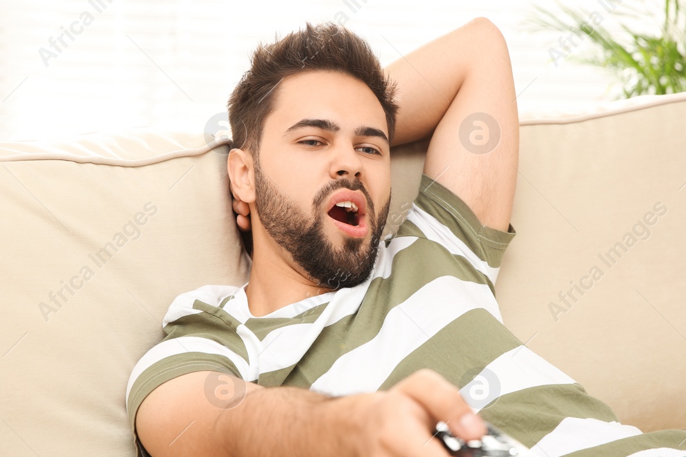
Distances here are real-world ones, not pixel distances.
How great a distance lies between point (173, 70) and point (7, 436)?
1593 millimetres

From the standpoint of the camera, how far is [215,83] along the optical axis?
7.65 feet

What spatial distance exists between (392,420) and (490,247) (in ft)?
2.40

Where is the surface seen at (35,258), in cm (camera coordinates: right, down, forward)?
(-43, 4, 100)

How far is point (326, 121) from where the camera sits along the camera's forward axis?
3.73 feet

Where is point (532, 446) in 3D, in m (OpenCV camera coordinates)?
(0.24, 0.27, 0.88)

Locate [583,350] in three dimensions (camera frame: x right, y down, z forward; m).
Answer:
(0.42, 0.21, 1.23)

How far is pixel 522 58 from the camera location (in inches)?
99.7

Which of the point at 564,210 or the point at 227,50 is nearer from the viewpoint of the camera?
the point at 564,210

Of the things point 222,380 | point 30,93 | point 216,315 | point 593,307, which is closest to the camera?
point 222,380

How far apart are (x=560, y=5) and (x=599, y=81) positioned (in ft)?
1.30

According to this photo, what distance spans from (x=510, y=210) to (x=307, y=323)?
1.41 ft

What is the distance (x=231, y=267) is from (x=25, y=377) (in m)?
0.35

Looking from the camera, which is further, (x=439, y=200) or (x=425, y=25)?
(x=425, y=25)

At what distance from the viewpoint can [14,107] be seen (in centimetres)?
222

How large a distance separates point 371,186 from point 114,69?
1436 millimetres

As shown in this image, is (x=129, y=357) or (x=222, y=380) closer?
(x=222, y=380)

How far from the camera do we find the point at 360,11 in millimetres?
2383

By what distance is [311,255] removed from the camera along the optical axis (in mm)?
1078

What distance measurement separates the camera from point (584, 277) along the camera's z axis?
4.14ft

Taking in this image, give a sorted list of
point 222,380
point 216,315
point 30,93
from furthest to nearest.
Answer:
point 30,93 → point 216,315 → point 222,380

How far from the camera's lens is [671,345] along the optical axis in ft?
4.12

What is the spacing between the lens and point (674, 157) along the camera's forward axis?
1.35 m
